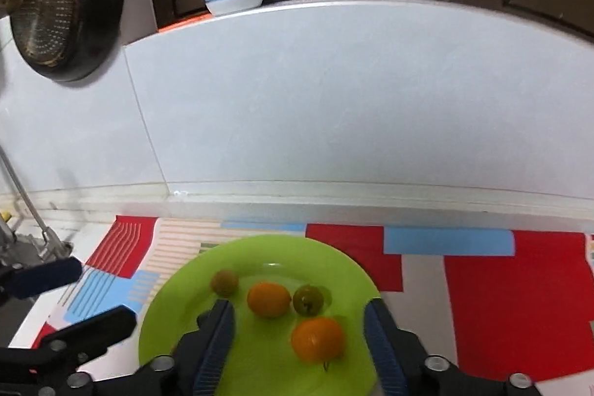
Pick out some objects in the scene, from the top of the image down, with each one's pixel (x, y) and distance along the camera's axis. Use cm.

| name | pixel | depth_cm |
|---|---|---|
| yellow-green fruit | [224, 283] | 27.4 |
| orange tomato | [265, 299] | 24.8 |
| yellow-green fruit | [308, 301] | 24.3 |
| orange tomato | [315, 340] | 20.5 |

